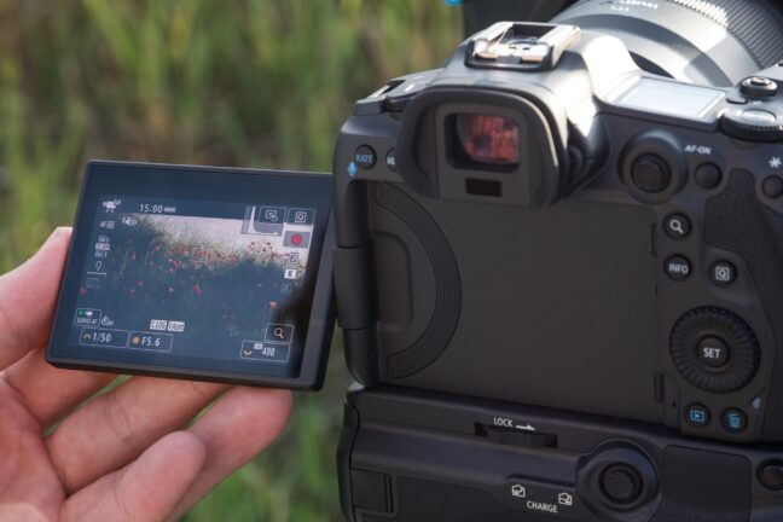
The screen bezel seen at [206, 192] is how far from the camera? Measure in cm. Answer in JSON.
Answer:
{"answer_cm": 58.8}
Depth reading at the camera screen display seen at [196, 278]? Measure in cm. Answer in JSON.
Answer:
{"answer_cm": 58.3}
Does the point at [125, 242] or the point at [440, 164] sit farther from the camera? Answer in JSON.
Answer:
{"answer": "point at [125, 242]"}
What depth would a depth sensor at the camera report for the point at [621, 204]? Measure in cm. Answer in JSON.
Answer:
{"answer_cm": 50.8}
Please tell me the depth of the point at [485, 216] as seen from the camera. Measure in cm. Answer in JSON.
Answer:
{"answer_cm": 52.6}
